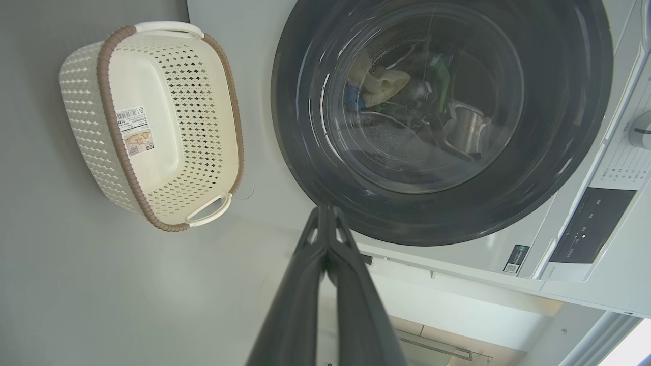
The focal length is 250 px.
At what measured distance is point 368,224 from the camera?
1.542 ft

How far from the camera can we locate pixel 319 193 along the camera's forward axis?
0.47 m
